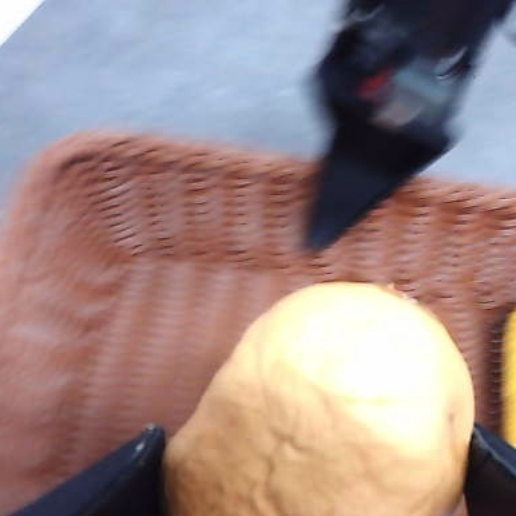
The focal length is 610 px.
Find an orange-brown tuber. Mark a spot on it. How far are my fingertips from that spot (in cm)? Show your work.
Where the fingertips would meet: at (311, 444), depth ≈ 13.3 cm
Orange-brown tuber: at (322, 453), depth ≈ 10.9 cm
Ahead = object depth - fingertip depth = 10.9 - 13.3 = -2.4 cm
Right of the fingertips ≈ 0.2 cm
Down from the fingertips ≈ -0.3 cm
Straight-line distance = sqrt(ahead^2 + right^2 + down^2) = sqrt((-2.4)^2 + 0.2^2 + (-0.3)^2) = 2.4 cm
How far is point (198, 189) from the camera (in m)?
0.326
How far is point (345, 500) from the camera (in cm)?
10.9
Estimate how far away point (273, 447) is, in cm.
11.2
